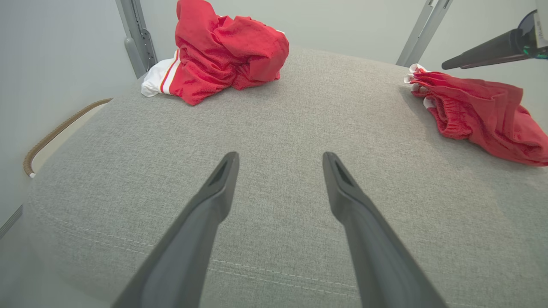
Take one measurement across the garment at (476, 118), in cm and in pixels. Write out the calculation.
True size ≈ 8.0 cm
Edge pixels: (471, 141), (486, 81)
Size in the image = √((486 - 471)² + (141 - 81)²) = 62 px
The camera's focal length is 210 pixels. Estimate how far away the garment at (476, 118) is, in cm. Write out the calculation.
Depth = focal length · true size / size in the image = 210 · 8.0 / 62 = 27.1 cm
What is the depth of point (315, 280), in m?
0.177
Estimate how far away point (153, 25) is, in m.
0.799
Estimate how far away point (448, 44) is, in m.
0.687
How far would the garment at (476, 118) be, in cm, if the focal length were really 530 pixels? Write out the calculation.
Depth = focal length · true size / size in the image = 530 · 8.0 / 62 = 68.4 cm
